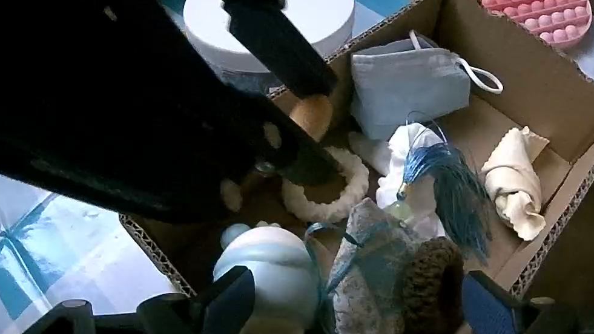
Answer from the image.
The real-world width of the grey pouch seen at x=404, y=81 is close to 1.9 inches.
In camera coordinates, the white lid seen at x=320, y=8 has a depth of 9.3 inches.
